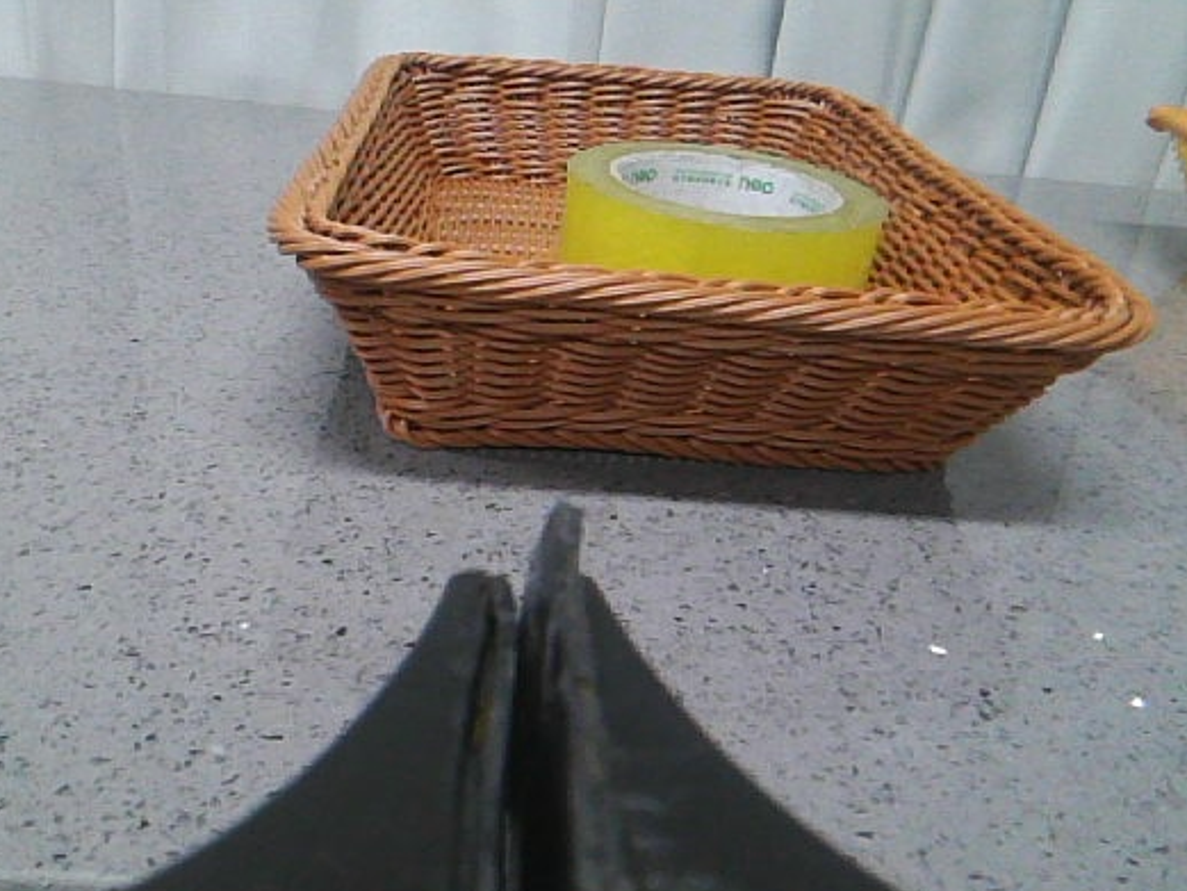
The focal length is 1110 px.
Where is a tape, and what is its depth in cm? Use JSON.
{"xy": [696, 210], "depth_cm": 35.4}
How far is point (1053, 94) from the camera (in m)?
0.769
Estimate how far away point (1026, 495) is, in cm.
34.1
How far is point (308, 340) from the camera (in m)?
0.396
